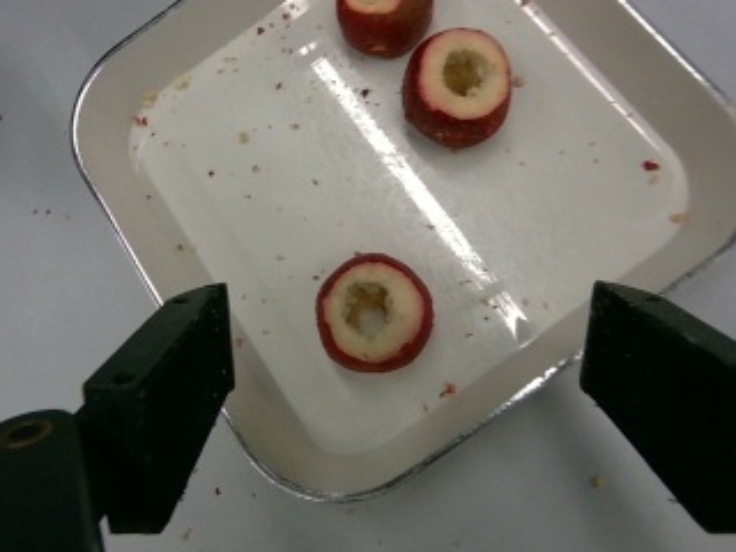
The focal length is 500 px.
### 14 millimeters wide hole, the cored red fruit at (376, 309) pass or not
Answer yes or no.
no

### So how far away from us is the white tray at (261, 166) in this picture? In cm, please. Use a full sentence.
The white tray at (261, 166) appears at a camera distance of 15.6 centimeters.

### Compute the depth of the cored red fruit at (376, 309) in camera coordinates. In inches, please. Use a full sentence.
In camera coordinates, the cored red fruit at (376, 309) has a depth of 5.0 inches.

